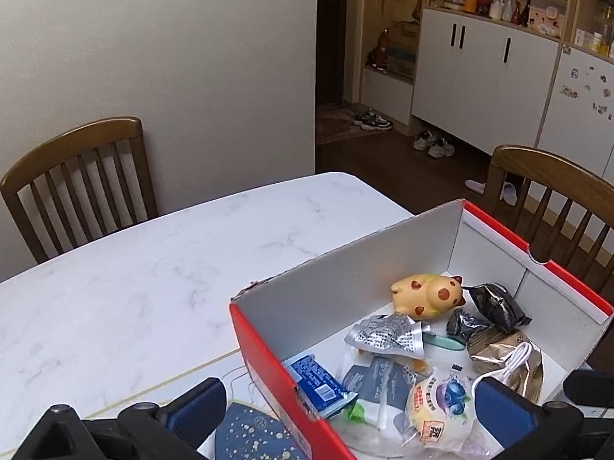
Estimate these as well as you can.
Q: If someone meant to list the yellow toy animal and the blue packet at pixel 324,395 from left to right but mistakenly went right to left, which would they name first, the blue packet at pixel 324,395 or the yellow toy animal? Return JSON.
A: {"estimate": "the yellow toy animal"}
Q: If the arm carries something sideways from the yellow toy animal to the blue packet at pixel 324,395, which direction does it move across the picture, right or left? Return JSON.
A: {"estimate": "left"}
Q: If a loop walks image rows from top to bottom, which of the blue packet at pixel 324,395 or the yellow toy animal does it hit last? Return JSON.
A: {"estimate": "the blue packet"}
